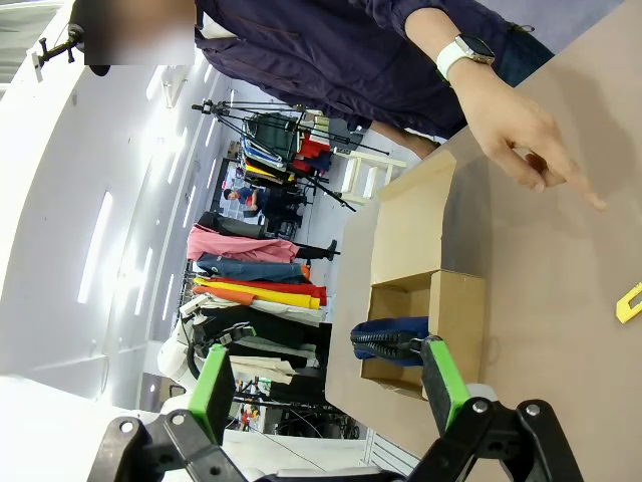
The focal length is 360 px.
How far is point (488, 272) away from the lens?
1.635 ft

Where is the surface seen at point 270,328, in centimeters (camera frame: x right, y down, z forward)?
(-30.3, 47.8, 210.9)

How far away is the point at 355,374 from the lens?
0.899 meters

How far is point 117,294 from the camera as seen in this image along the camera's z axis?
4000mm

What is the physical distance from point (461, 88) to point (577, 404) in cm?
34.8

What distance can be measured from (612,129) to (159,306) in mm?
6014

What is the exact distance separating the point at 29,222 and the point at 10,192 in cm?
30.0

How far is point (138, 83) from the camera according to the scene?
319.2 centimetres

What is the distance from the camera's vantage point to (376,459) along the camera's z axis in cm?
93.2

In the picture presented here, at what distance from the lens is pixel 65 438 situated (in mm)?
1257

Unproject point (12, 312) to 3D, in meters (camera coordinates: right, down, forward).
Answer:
(-1.984, 0.415, 1.702)

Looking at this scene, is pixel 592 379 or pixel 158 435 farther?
pixel 592 379

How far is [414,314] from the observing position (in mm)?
681

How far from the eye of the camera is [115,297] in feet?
12.933

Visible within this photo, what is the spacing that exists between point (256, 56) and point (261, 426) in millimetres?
3081

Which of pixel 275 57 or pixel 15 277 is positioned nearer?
pixel 275 57

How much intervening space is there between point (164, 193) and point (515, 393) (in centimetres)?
562.3

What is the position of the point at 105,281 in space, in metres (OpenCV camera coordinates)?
(-2.374, 0.369, 3.517)

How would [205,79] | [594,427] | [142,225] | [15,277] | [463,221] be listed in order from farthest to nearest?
[205,79]
[142,225]
[15,277]
[463,221]
[594,427]

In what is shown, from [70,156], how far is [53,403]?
174.3 cm

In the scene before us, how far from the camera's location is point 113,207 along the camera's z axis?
339.1 cm

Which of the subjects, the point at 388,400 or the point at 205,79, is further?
the point at 205,79

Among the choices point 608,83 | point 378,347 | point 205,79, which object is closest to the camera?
point 608,83
